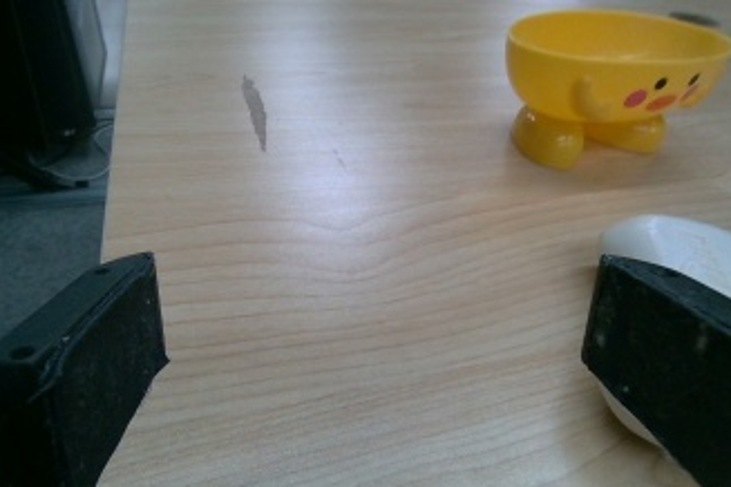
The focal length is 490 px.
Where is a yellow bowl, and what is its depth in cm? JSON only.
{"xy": [615, 72], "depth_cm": 20.8}
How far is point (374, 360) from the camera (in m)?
0.15
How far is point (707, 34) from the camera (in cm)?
24.2
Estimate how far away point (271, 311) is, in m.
0.17
